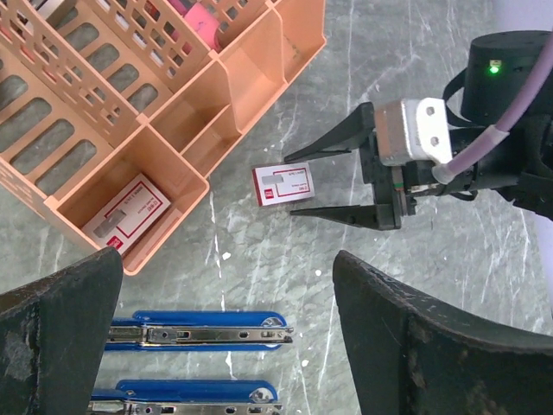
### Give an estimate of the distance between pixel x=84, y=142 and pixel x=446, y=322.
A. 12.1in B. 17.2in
A

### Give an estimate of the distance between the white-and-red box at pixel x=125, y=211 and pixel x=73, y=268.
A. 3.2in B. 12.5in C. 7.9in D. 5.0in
C

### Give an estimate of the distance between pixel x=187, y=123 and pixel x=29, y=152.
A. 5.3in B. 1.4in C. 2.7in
A

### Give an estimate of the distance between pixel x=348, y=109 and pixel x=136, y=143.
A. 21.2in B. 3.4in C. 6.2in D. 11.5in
D

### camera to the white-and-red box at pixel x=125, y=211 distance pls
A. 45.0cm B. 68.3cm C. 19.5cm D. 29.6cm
D

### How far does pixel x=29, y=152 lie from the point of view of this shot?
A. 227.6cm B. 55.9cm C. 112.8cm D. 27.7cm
D

